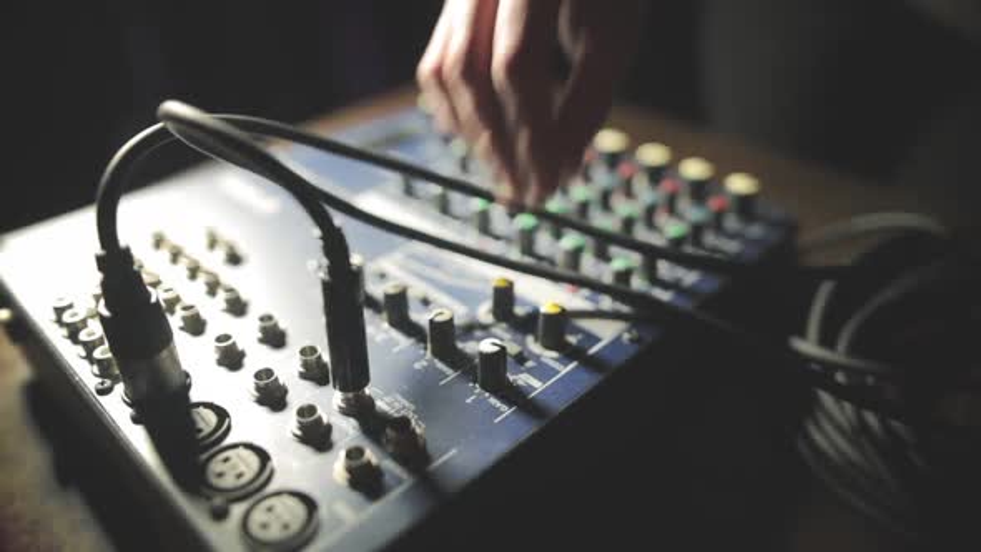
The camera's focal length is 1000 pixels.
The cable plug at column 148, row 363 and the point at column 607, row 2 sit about 22.0 centimetres from each other.
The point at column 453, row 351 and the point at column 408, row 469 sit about 7.0 centimetres from each other.
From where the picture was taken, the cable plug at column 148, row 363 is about 36.3 centimetres away.
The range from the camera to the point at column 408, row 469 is 36.1 centimetres.
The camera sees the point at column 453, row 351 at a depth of 41.7 centimetres.
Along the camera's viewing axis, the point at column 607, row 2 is 38.5 centimetres out.
